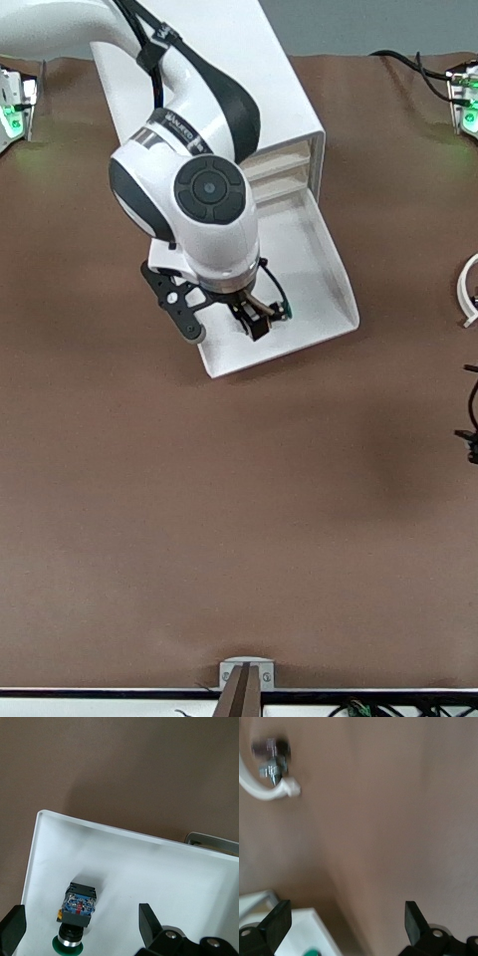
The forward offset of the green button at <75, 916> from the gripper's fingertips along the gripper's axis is 2.1 inches.
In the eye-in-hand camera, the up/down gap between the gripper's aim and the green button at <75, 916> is 1.5 inches down.
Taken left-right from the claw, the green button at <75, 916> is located 0.4 inches left.
